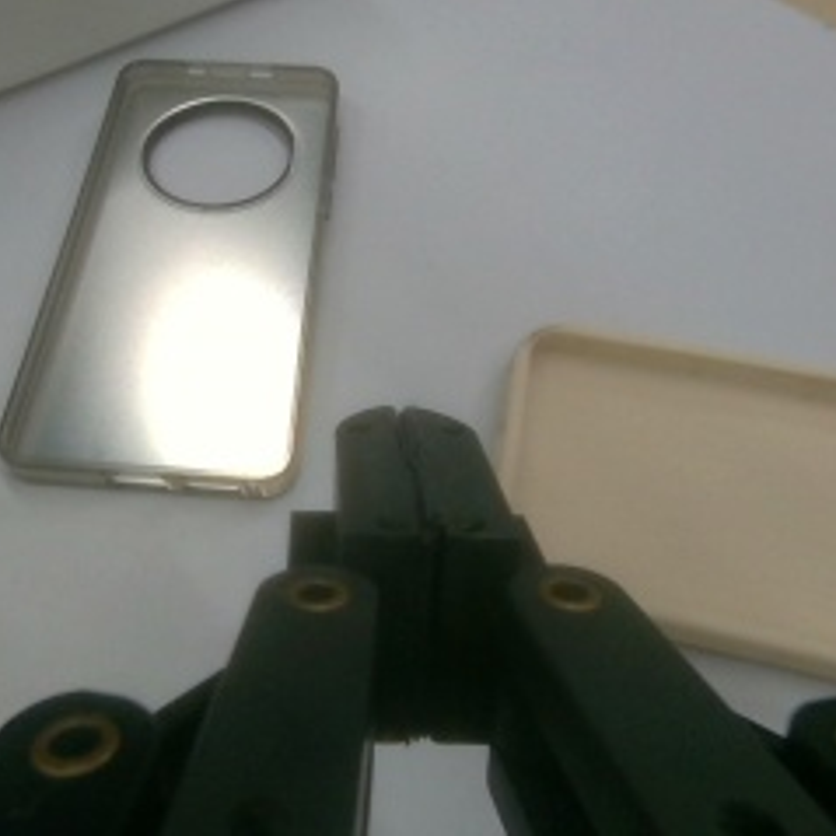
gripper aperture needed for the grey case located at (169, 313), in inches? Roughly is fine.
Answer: 3
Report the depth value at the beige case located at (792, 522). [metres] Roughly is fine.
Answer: 0.19
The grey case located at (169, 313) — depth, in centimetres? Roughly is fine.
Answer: 23
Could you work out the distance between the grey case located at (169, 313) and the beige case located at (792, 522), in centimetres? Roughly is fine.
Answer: 18
